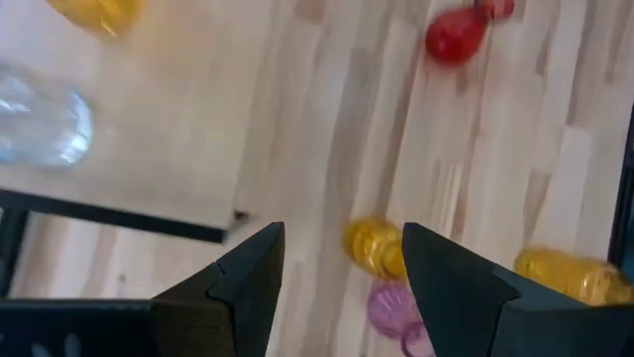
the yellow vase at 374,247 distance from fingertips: 212 mm.
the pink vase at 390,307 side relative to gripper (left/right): Right.
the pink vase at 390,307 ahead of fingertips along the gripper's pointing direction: 183 mm.
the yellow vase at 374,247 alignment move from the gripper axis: 44 mm to the right, 111 mm down.
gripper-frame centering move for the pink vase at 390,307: 67 mm to the right, 192 mm down.
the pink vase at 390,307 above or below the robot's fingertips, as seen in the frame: Below.
